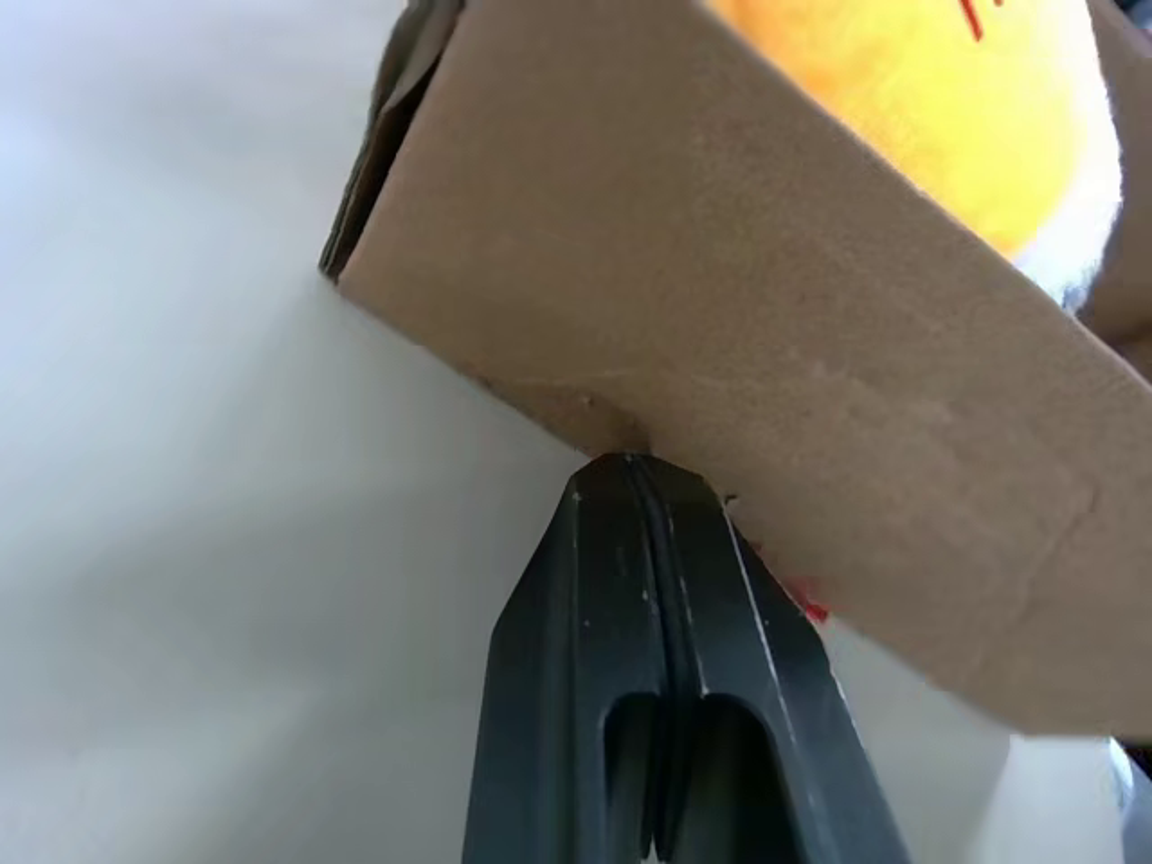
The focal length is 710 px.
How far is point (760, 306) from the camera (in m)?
0.069
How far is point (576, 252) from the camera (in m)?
0.068
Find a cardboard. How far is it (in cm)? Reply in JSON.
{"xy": [621, 224], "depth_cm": 6.5}
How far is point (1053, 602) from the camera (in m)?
0.099
